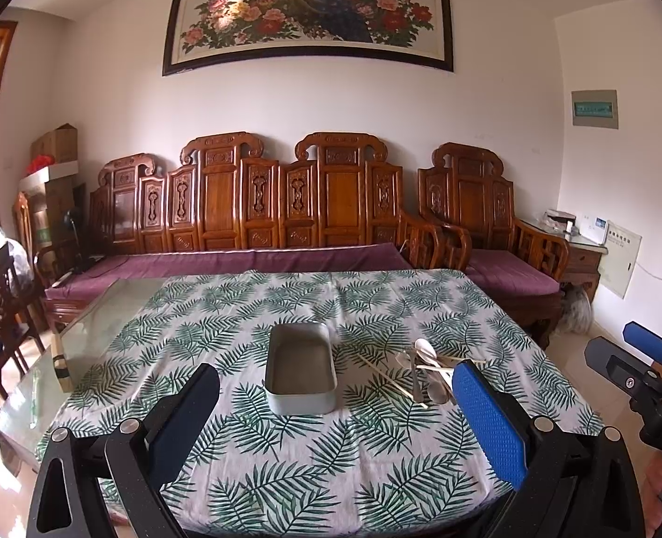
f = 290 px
(1) In the actual world, the carved wooden sofa at 262,227 is how far from the grey rectangular tray at 301,372?
A) 2.3 meters B) 1.2 meters
Solution: B)
(2) distance from the surface at 180,251 to the leaf-print tablecloth at 290,456?
A) 1.5 meters B) 2.3 meters
Solution: A)
(3) Say the depth of the grey rectangular tray at 301,372.
A) 0.4 meters B) 0.5 meters
Solution: B)
(4) How far is the surface at 334,118 located from the surface at 416,249?
A) 0.9 meters B) 0.4 meters C) 1.9 meters
Solution: A)
(5) distance from the surface at 175,352 to the surface at 212,110?
A) 2.4 meters B) 1.5 meters C) 3.8 meters
Solution: B)
(6) distance the surface at 298,250 and the surface at 319,144
A) 1.1 meters B) 2.1 meters C) 0.6 meters
Solution: C)
(7) Which one is more distant from the lens: the leaf-print tablecloth at 290,456 or the surface at 334,118?
A) the leaf-print tablecloth at 290,456 B) the surface at 334,118
Solution: B)
(8) How far does the carved wooden sofa at 262,227 lie from the point of view of this shot?
A) 3.3 meters B) 1.6 meters C) 0.7 meters
Solution: B)
